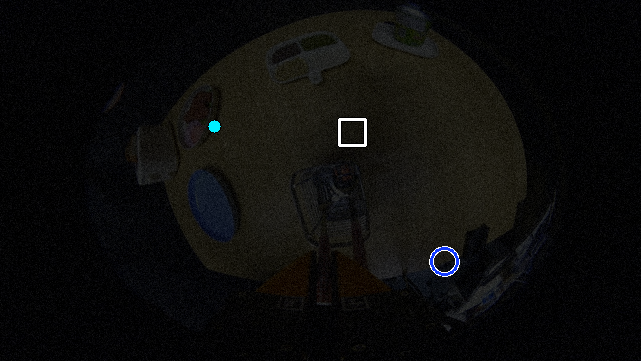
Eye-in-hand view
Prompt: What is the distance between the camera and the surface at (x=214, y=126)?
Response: 12.2 inches

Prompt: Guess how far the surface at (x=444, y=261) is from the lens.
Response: 10.2 inches

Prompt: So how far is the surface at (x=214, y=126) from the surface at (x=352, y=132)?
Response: 12.8 inches

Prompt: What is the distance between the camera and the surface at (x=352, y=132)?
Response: 9.7 inches

